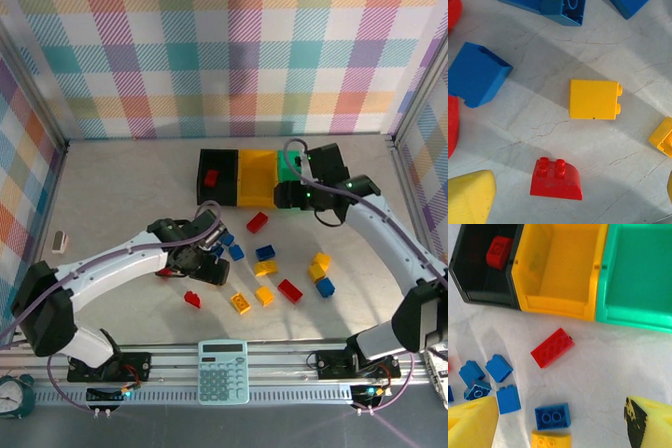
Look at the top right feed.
Q: Which gripper-frame move puts the fingers right at the yellow brick at pixel (594, 99)? A rough figure will do.
A: Measured from the fingertips in the gripper frame, the yellow brick at pixel (594, 99) lies 1 cm right, 1 cm up and 7 cm forward.
Q: From fingertips to the red rounded brick at pixel (556, 179), what's the distance? A rough figure will do.
A: Distance from the claw tips to the red rounded brick at pixel (556, 179) is estimated at 8 cm.
